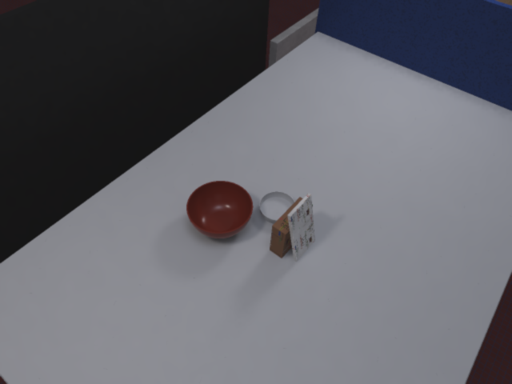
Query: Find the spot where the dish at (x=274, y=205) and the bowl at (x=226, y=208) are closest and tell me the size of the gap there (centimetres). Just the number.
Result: 2.9
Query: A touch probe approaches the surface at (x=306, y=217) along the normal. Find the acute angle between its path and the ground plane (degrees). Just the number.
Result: 14
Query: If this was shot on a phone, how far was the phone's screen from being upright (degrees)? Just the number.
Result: 51
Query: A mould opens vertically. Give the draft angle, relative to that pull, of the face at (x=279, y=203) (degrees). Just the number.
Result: 90
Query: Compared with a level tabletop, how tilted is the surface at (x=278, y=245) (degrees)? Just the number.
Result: 90
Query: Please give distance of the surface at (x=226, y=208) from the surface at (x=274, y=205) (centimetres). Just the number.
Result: 11.0
